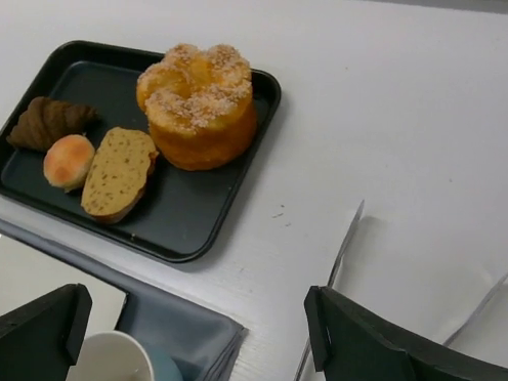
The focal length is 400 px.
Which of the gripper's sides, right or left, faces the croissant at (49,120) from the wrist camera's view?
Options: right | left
left

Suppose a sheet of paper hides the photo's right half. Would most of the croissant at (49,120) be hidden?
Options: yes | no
no

